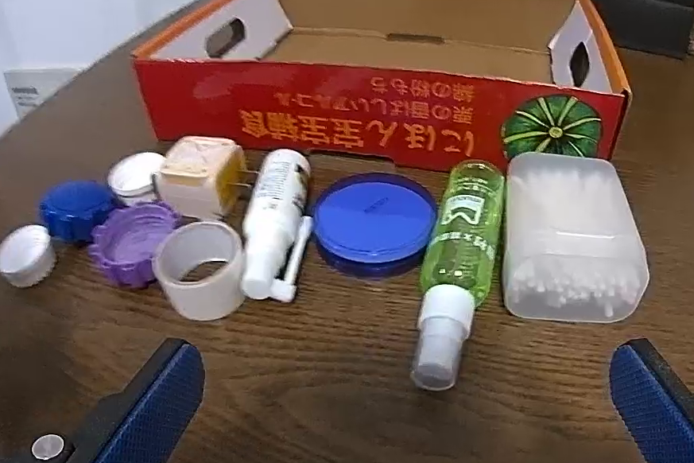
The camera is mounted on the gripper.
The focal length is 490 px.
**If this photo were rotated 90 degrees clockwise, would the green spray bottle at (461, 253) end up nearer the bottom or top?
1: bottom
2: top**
1: bottom

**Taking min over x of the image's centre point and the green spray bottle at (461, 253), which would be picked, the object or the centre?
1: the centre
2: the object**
1: the centre

